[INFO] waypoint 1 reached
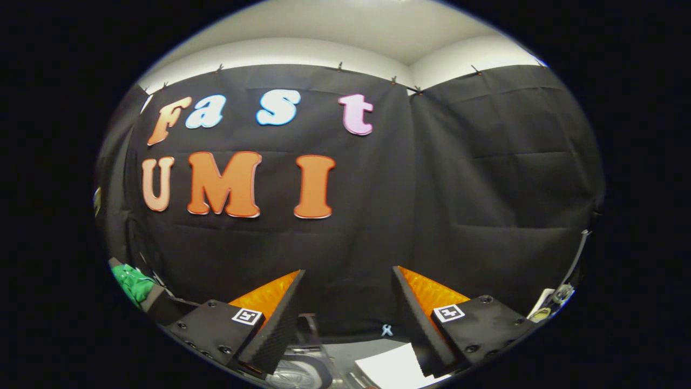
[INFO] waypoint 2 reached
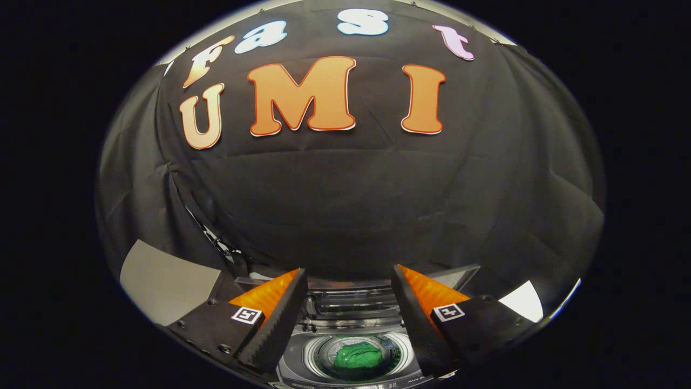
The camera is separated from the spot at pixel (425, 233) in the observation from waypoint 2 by 0.814 m.
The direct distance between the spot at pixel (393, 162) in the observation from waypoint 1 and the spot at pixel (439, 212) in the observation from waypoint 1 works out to 0.385 m.
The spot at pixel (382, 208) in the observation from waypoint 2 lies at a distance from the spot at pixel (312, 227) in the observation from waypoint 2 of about 0.335 m.
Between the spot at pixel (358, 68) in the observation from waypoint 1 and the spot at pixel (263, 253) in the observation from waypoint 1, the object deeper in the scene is the spot at pixel (358, 68) in the observation from waypoint 1.
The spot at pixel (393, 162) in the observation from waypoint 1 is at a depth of 0.918 m.
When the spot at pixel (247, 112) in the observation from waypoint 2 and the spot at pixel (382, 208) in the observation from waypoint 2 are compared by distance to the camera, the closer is the spot at pixel (247, 112) in the observation from waypoint 2.
